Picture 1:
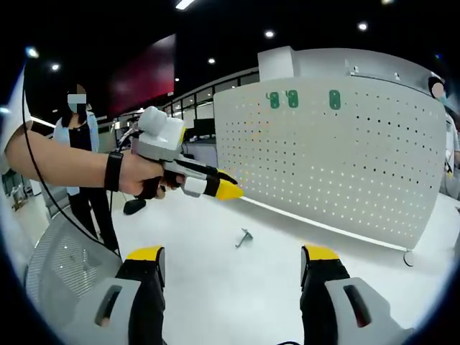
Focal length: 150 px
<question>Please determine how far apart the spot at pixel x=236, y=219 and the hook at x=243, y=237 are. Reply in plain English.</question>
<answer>Roughly 9.6 cm.</answer>
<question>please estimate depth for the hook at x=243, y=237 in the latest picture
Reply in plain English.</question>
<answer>That's 32.8 cm.</answer>
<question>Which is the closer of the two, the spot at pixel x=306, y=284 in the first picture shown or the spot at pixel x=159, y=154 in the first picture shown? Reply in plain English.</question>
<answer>The spot at pixel x=306, y=284 in the first picture shown is in front.</answer>
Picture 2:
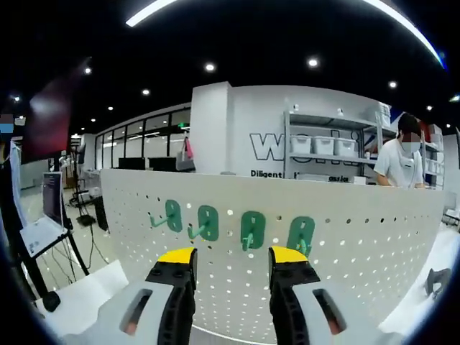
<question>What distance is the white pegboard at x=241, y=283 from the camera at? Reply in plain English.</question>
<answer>Maybe 16.6 cm.</answer>
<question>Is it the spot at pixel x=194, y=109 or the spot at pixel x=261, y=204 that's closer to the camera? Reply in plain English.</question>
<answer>The closer one is the spot at pixel x=261, y=204.</answer>
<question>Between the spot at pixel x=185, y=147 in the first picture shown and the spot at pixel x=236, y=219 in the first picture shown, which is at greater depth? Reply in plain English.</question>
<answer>The spot at pixel x=185, y=147 in the first picture shown, it's more distant.</answer>
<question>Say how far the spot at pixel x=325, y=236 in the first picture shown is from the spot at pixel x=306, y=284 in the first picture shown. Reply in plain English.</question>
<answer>~31.7 cm</answer>
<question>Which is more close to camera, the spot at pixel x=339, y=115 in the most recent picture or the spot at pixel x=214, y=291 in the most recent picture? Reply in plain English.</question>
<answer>Closer: the spot at pixel x=214, y=291 in the most recent picture</answer>
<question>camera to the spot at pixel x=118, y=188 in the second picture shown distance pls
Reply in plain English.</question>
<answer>The depth is 22.6 cm.</answer>
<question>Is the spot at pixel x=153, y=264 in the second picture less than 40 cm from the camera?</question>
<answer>yes</answer>
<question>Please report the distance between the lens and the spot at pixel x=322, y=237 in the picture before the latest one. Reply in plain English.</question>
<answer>That's 30.4 cm.</answer>
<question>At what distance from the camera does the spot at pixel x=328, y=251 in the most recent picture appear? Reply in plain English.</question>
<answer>That's 12.8 cm.</answer>
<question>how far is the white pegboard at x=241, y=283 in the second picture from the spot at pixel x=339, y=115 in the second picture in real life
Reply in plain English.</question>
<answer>Around 226.1 cm.</answer>
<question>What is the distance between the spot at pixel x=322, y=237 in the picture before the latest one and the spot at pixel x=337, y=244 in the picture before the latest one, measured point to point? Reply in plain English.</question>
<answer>I'd say 4.6 cm.</answer>
